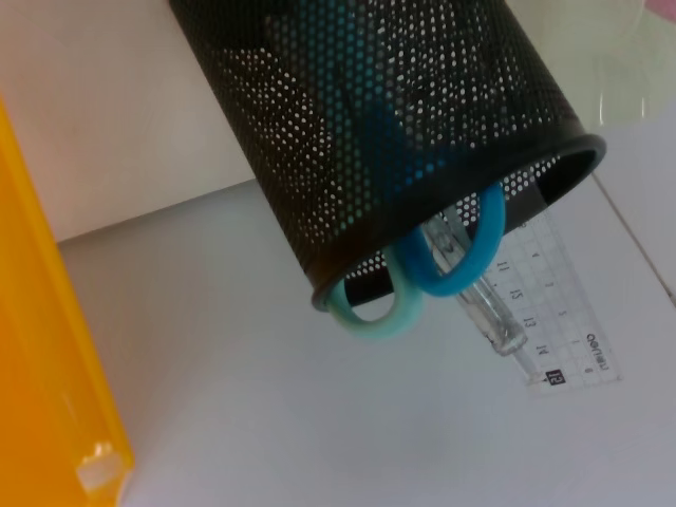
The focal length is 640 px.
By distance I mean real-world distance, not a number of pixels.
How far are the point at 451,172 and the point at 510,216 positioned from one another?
0.225 ft

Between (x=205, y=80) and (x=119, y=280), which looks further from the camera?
(x=119, y=280)

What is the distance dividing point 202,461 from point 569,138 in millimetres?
237

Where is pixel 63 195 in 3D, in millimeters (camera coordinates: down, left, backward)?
(-24, 113, -260)

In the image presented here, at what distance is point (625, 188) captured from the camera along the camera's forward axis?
433 mm

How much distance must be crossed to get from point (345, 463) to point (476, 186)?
0.749ft

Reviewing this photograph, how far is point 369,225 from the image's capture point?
141mm

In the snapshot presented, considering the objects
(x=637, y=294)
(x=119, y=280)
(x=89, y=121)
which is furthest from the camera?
(x=637, y=294)

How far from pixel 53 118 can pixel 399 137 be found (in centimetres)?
13.0

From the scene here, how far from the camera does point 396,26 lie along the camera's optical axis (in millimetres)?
142

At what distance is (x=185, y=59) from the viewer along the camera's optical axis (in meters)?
0.21

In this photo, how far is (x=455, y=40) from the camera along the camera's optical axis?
0.14 meters

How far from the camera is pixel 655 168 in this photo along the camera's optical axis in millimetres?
445

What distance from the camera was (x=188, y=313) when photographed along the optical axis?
1.067 ft

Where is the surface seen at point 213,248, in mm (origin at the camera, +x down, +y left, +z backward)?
(-3, 70, -339)

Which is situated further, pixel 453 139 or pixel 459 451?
pixel 459 451

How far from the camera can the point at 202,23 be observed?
16.9 centimetres

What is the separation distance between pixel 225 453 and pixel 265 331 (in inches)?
2.48

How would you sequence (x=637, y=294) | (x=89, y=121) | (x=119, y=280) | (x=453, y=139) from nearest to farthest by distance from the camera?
(x=453, y=139) → (x=89, y=121) → (x=119, y=280) → (x=637, y=294)

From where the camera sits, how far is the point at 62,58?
0.19 metres

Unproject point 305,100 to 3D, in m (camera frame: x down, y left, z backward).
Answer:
(-0.036, 0.009, -0.148)

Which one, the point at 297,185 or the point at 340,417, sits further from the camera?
the point at 340,417
